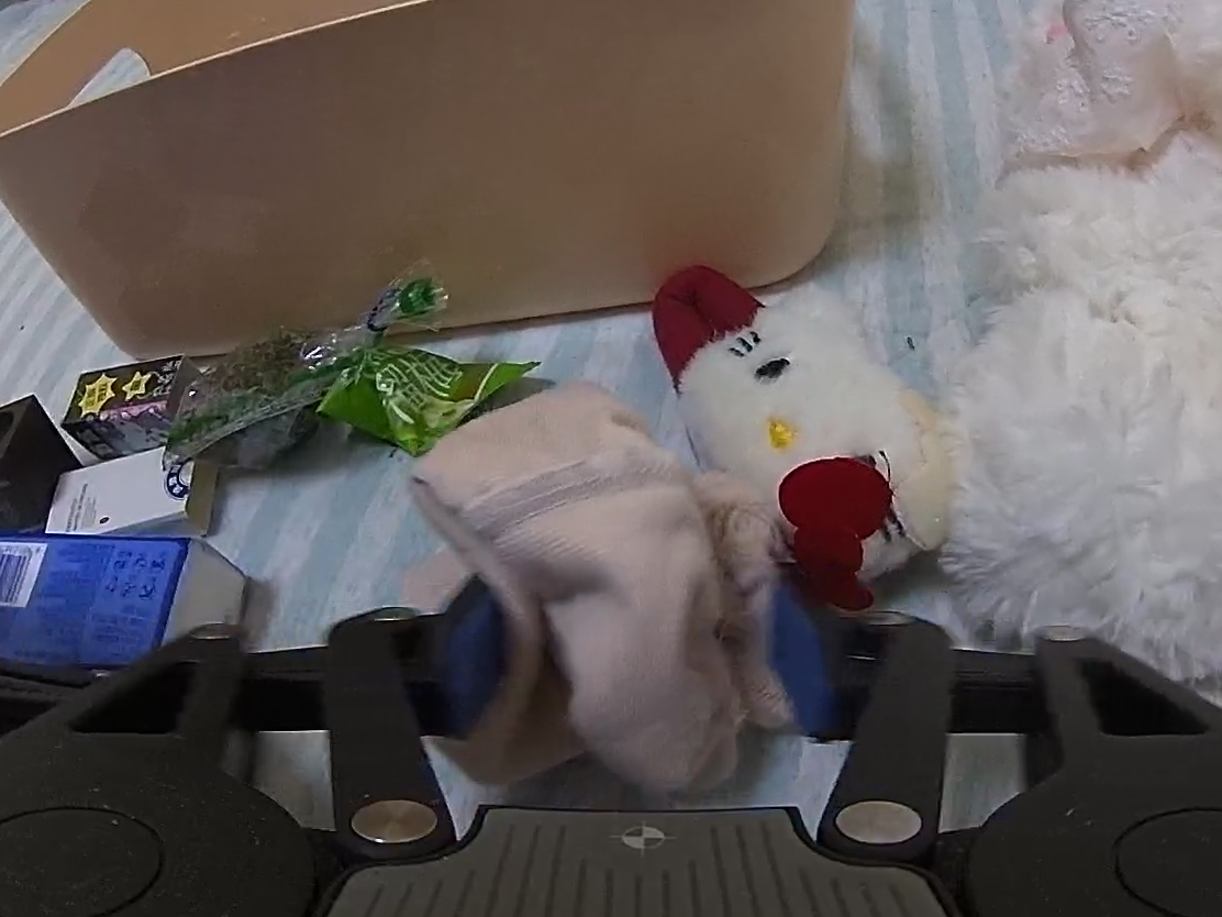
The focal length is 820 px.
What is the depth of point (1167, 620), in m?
0.130
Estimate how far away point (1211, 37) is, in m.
0.131
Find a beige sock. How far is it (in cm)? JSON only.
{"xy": [601, 556], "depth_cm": 11.4}
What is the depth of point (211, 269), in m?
0.223
